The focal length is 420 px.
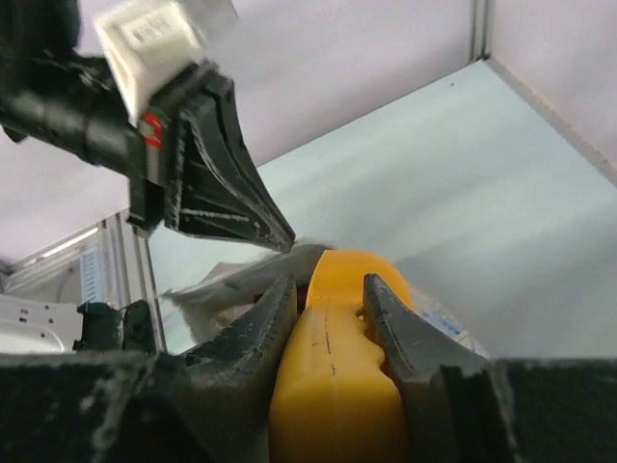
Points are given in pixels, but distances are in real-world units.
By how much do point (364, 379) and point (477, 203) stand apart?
609 mm

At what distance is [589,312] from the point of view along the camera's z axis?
50.0cm

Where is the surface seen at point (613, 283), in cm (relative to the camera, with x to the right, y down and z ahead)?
(39.3, 6.7, 50.9)

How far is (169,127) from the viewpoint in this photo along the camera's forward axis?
22.2 centimetres

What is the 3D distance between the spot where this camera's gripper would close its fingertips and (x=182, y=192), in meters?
0.150

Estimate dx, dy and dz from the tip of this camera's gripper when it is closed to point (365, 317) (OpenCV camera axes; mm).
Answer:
(8, 6, -35)

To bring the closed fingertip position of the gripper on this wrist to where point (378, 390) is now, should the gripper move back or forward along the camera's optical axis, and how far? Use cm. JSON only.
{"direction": "back", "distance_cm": 8.2}

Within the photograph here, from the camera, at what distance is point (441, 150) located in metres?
0.686

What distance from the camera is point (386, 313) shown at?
102 millimetres

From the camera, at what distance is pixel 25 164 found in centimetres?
67.8

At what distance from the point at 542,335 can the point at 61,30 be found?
561 mm

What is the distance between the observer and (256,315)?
0.339 ft

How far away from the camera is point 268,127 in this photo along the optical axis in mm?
780

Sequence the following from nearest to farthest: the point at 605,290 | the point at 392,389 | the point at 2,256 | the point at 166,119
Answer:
the point at 392,389 → the point at 166,119 → the point at 605,290 → the point at 2,256

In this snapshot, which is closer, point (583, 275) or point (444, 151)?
point (583, 275)

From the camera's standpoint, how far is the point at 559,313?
51.1 centimetres

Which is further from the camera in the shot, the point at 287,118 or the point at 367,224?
the point at 287,118

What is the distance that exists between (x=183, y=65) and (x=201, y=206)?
0.306ft

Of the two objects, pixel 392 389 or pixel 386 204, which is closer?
pixel 392 389

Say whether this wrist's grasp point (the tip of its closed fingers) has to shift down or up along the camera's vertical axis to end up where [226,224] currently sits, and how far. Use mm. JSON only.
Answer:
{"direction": "up", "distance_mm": 23}

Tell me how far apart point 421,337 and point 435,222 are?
56.5cm

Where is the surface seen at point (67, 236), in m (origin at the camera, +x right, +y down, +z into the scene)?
(-0.469, 0.010, 0.830)

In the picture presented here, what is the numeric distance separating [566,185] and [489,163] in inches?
4.58

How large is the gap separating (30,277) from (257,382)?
901 millimetres

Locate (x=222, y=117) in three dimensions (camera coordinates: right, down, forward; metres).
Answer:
(-0.051, -0.068, 0.250)

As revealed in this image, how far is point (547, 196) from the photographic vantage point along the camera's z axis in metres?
0.594

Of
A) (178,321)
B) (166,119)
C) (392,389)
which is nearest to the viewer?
(392,389)
